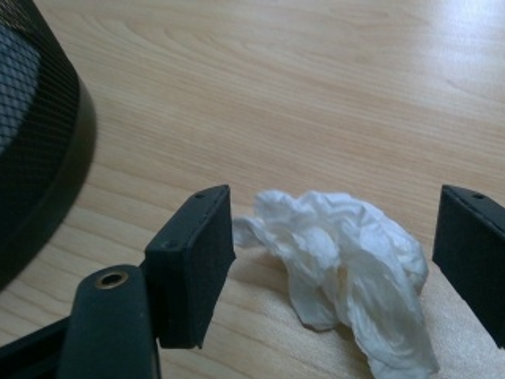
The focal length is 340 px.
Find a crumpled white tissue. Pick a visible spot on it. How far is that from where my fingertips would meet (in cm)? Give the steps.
Where the fingertips would meet: at (331, 209), depth ≈ 11.2 cm
Crumpled white tissue: at (341, 255), depth ≈ 9.2 cm
Forward = object depth − fingertip depth = 9.2 − 11.2 = -2.0 cm
Right of the fingertips ≈ 0.1 cm
Down from the fingertips ≈ 1.1 cm
Total distance = √(forward² + right² + down²) = √((-2.0)² + 0.1² + 1.1²) = 2.3 cm
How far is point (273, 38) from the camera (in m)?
0.20
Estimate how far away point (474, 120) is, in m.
0.16
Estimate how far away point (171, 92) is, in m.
0.18
